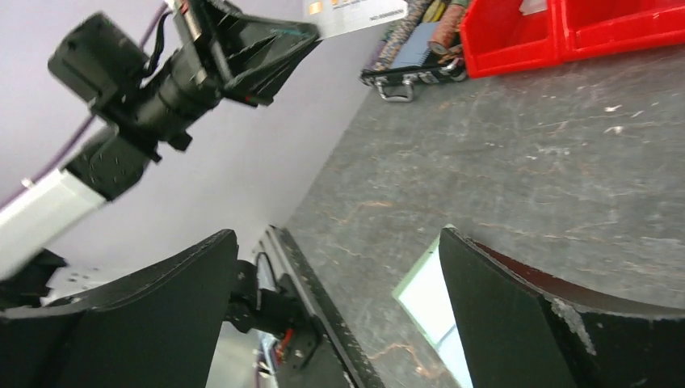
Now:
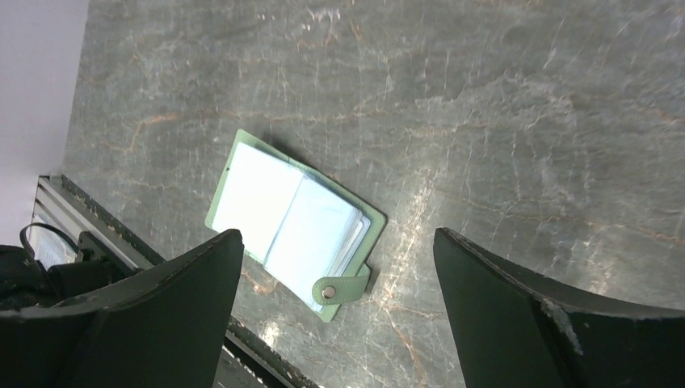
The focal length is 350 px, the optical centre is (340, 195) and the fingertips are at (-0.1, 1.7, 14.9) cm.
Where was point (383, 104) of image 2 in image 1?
[601, 234]
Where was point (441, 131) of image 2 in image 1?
[673, 273]
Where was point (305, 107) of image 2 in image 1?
[515, 220]
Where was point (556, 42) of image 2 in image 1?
out of view
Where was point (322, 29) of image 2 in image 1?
[547, 161]
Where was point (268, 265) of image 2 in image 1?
[441, 349]
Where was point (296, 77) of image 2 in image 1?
[511, 194]
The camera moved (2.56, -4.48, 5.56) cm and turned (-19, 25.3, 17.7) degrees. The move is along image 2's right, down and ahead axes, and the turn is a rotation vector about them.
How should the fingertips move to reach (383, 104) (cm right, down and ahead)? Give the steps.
Same point in image 1: (601, 234)
Lens distortion: small
With the camera's turn undone = (601, 234) rotated by (19, -25.3, -17.7) degrees = (401, 71)
Shift in y = 71 - 104 = -33 px
Pixels from centre = 71 - 195 = -124 px
Depth = (focal length * move down - pixels from centre * move ahead) / shift = (350 * (-4.48) - (-124) * 5.56) / (-33) = (-1568 - (-689.44)) / (-33) = -878.56 / (-33) = 26.6 cm
Right of the camera = (x - centre x) * depth / focal length = (383 - 340) * 26.6 / 350 = 3.3 cm
Down from the camera = (y - centre y) * depth / focal length = (104 - 195) * 26.6 / 350 = -6.9 cm
From the fingertips = (right, down, depth) - fingertips = (3.3, -6.9, 26.6) - (-0.1, 1.7, 14.9) = (3.4, -8.6, 11.7) cm
Between the fingers? no
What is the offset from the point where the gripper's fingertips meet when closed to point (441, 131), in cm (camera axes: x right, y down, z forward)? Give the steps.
Same point in image 1: (673, 273)
Lens distortion: small
With the camera's turn undone = (673, 273) rotated by (19, -25.3, -17.7) degrees = (450, 90)
Shift in y = 90 - 131 = -41 px
Pixels from centre = 90 - 195 = -105 px
Depth = (focal length * move down - pixels from centre * move ahead) / shift = (350 * (-4.48) - (-105) * 5.56) / (-41) = (-1568 - (-583.8)) / (-41) = -984.2 / (-41) = 24.0 cm
Right of the camera = (x - centre x) * depth / focal length = (441 - 340) * 24.0 / 350 = 6.9 cm
Down from the camera = (y - centre y) * depth / focal length = (131 - 195) * 24.0 / 350 = -4.4 cm
From the fingertips = (right, down, depth) - fingertips = (6.9, -4.4, 24.0) - (-0.1, 1.7, 14.9) = (7.0, -6.1, 9.1) cm
Between the fingers? no
